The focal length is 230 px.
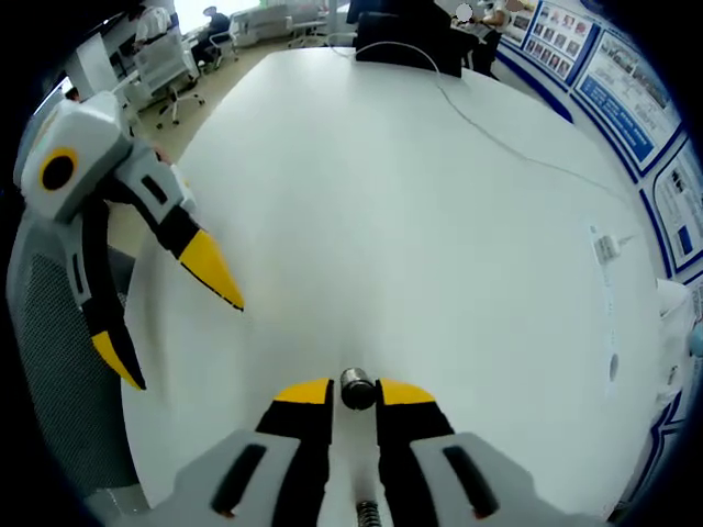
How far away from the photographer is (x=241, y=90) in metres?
0.27

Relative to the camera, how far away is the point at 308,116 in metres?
0.23

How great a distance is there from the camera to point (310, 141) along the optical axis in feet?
0.70

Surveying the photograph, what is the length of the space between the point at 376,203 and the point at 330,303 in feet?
0.30

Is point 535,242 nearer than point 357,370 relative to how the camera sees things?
No

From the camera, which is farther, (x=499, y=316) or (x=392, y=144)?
(x=392, y=144)

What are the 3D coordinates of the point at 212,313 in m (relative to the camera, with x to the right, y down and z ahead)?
(-0.108, 0.033, 0.150)

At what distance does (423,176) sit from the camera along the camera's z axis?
205 millimetres

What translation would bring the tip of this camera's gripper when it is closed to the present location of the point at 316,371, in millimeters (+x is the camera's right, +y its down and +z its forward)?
(-30, 5, 17)

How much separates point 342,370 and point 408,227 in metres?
0.12

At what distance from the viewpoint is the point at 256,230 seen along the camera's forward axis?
17.5 centimetres

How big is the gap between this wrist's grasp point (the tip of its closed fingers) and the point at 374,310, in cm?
4.9

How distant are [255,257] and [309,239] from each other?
4.4 cm

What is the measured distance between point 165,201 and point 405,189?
18.7 cm

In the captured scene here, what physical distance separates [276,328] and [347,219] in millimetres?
100

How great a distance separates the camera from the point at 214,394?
0.423 feet

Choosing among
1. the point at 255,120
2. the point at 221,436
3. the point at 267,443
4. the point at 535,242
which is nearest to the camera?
the point at 267,443

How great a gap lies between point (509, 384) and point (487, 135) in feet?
1.01

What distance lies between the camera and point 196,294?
0.503ft

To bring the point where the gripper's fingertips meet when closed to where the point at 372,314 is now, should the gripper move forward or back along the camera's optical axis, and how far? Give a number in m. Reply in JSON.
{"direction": "forward", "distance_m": 0.032}

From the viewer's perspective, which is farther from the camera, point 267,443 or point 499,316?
point 499,316

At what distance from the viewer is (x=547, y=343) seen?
0.507 ft

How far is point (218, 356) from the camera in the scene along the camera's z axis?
139 mm

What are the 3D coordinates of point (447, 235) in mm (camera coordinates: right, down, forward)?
(78, -30, 183)

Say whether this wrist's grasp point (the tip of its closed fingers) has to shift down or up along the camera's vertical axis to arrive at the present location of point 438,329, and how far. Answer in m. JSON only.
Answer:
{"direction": "up", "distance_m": 0.019}

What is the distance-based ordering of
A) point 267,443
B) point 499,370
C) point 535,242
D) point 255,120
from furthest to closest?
1. point 255,120
2. point 535,242
3. point 499,370
4. point 267,443

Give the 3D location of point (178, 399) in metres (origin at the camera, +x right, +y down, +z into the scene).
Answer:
(-0.141, 0.103, 0.123)
